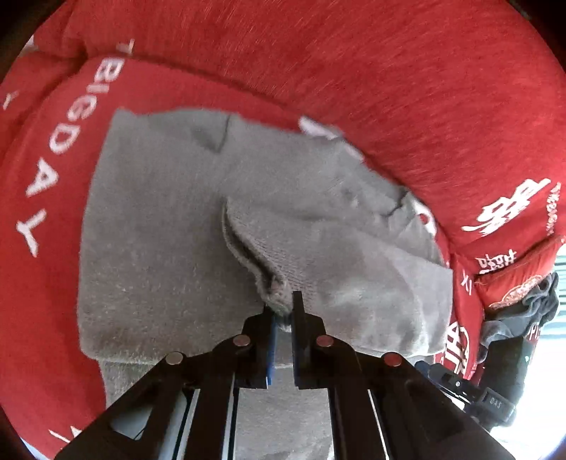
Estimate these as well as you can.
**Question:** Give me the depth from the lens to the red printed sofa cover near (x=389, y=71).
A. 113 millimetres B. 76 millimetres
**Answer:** A. 113 millimetres

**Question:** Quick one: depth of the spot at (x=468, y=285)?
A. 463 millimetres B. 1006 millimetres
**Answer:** A. 463 millimetres

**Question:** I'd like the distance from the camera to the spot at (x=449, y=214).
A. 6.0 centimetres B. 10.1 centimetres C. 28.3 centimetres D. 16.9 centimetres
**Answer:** C. 28.3 centimetres

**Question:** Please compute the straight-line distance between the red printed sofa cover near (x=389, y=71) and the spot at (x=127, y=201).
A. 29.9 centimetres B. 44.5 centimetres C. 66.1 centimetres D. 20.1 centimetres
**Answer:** D. 20.1 centimetres

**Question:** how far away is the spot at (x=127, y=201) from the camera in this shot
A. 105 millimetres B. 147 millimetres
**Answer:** A. 105 millimetres

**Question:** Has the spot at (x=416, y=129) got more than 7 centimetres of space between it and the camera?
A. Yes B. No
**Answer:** A. Yes

